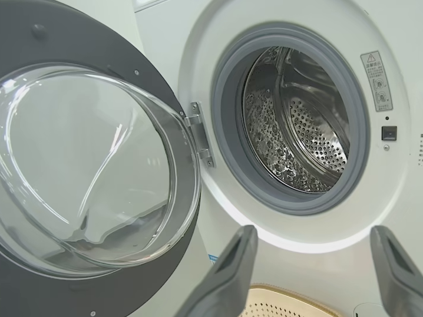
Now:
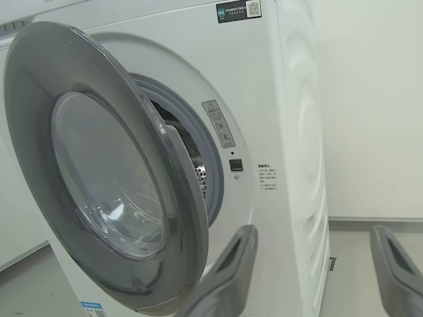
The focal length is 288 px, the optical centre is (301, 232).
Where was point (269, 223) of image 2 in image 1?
[420, 206]
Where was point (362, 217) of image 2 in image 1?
out of view
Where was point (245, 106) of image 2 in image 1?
[420, 59]
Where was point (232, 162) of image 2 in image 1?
[384, 129]
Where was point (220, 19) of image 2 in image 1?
out of view
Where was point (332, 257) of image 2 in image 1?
out of view
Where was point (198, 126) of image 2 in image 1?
[353, 84]
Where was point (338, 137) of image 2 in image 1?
out of view
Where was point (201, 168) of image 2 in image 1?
[347, 135]
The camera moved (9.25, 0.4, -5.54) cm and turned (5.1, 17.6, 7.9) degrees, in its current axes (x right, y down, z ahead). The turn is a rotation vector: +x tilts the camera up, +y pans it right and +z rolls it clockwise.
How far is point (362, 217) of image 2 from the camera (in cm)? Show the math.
In image 1: out of view, so can't triangulate
Depth ≈ 116.8 cm
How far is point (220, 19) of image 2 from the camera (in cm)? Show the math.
In image 1: out of view, so can't triangulate
Depth ≈ 40.1 cm
